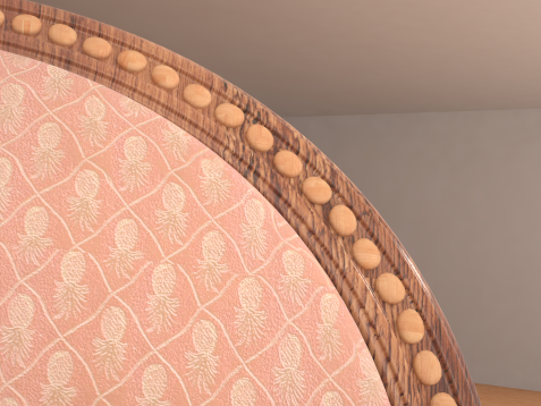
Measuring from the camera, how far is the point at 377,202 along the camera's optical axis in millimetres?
16023

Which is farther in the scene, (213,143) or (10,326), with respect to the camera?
(213,143)

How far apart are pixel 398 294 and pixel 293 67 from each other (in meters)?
13.4

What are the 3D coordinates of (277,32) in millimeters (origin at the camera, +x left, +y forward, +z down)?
(-68, 11924, -1974)

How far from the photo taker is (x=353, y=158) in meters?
16.4

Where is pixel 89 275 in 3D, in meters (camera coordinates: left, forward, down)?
(0.05, 0.28, 0.02)

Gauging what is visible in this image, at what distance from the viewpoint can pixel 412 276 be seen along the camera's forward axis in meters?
0.32

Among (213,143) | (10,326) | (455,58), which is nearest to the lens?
(10,326)

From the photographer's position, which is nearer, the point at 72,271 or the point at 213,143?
the point at 72,271

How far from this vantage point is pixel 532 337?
14449 mm

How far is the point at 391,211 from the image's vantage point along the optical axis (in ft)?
52.1

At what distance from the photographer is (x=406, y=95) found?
1474 cm

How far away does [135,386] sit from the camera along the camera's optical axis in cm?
27

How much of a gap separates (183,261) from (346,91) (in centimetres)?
1461

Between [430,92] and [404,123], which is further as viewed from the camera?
[404,123]

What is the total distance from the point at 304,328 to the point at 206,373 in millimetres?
33

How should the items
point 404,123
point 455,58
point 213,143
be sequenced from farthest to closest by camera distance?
1. point 404,123
2. point 455,58
3. point 213,143

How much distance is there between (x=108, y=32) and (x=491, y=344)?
1491 cm

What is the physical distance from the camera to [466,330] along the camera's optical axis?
15.0 m

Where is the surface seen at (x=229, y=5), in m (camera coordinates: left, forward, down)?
(0.45, 10.99, -2.12)

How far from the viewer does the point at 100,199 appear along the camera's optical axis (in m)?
0.29

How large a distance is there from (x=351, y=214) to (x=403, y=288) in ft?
0.09

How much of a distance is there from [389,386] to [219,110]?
104 millimetres
